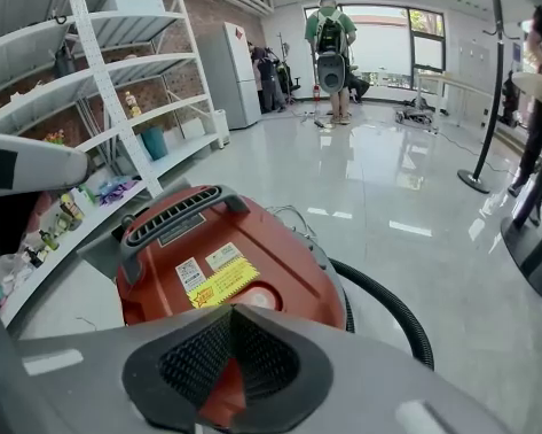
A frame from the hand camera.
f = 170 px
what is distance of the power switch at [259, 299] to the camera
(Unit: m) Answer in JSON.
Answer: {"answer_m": 0.129}
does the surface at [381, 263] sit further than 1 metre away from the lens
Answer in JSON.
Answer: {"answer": false}
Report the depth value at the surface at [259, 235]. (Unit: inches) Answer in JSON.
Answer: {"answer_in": 6.7}
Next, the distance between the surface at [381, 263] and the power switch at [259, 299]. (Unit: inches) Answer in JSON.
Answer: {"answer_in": 24.0}
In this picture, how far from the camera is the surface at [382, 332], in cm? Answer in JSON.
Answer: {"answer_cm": 40.9}
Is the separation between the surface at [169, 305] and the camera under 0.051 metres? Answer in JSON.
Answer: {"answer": false}
